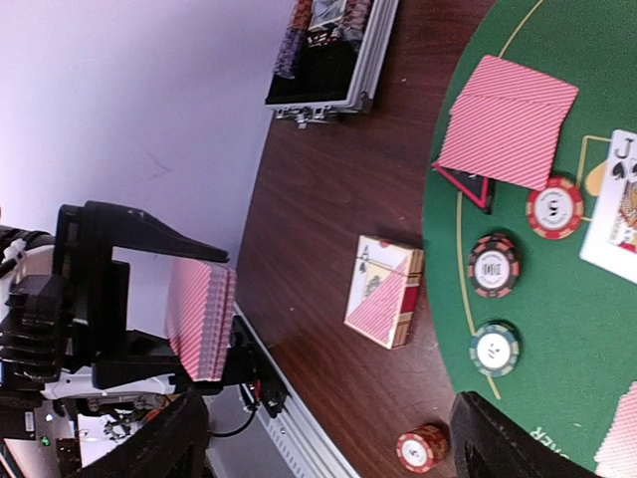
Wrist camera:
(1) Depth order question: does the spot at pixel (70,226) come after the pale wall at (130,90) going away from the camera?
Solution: no
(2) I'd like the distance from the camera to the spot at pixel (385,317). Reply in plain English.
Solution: The camera sees the spot at pixel (385,317) at a depth of 28.9 centimeters.
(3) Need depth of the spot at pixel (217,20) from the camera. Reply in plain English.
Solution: Relative to the camera, the spot at pixel (217,20) sits at a depth of 46.7 centimeters.
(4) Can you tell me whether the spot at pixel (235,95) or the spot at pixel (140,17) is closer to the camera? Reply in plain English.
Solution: Between the spot at pixel (235,95) and the spot at pixel (140,17), the one more in the foreground is the spot at pixel (140,17).
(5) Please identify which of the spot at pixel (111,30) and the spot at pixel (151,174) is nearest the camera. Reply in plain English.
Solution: Between the spot at pixel (111,30) and the spot at pixel (151,174), the one that comes first in depth is the spot at pixel (111,30).
